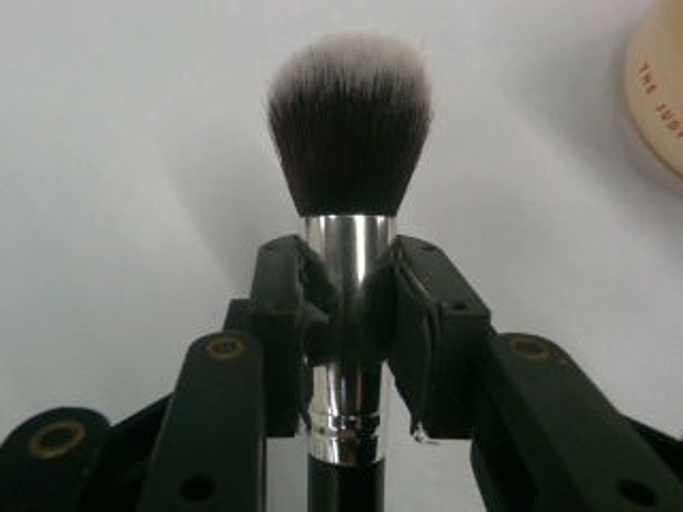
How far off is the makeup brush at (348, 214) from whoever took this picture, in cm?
approx. 9.2 cm
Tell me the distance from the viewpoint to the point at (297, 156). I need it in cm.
approx. 9.1 cm
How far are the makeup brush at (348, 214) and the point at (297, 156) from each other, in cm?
approx. 1.5 cm
